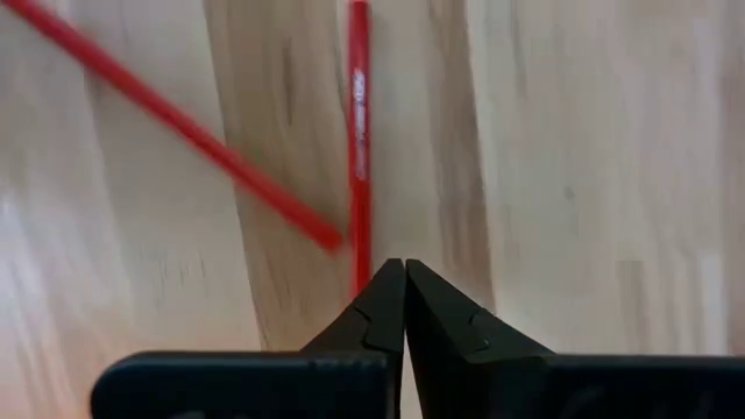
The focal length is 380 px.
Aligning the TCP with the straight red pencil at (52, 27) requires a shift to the left.
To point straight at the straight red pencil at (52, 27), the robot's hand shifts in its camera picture up.
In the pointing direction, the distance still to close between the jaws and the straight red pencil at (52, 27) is 38 millimetres.
